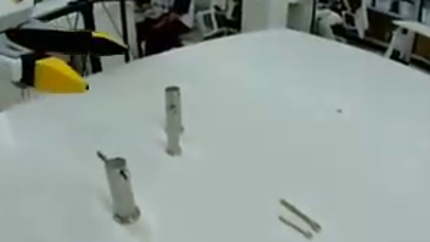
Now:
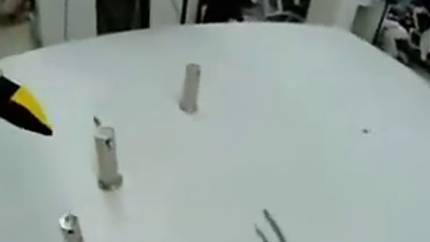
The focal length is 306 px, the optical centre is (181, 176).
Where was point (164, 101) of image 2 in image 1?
[149, 130]
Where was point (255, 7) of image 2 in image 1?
[192, 31]
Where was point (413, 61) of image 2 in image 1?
[352, 41]
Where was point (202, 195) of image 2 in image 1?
[219, 203]
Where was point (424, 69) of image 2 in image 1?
[366, 46]
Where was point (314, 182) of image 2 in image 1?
[313, 165]
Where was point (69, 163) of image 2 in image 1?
[78, 207]
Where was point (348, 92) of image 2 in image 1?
[311, 82]
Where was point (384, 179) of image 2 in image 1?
[371, 147]
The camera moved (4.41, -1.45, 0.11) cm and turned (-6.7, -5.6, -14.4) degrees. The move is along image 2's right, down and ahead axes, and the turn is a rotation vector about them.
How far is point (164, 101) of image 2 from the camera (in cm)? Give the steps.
Same point in image 1: (149, 130)
Lens distortion: small
Corrected for the turn = (149, 130) rotated by (6.7, 5.6, 14.4) degrees = (196, 90)
Parallax in x = 196 - 164 = 32 px
Pixels from centre = 196 - 181 = 15 px
Depth = (focal length · move right - pixels from centre · move ahead) / parallax = (306 · 4.41 - 15 · 0.11) / 32 = (1349.46 - 1.65) / 32 = 1347.81 / 32 = 42.1 cm
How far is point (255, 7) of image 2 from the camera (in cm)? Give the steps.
Same point in image 1: (192, 31)
Lens distortion: too large to triangulate
Estimated depth ≈ 217.1 cm
